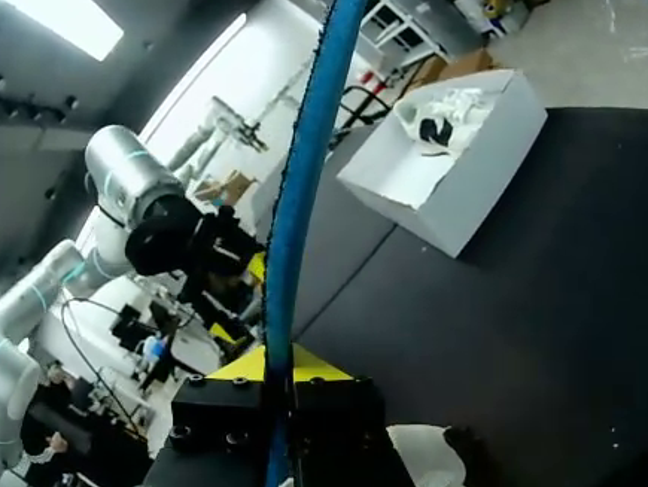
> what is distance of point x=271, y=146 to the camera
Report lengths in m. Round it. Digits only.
4.2
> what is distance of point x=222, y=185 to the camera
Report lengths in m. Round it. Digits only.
4.2
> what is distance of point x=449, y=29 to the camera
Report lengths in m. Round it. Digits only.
2.5
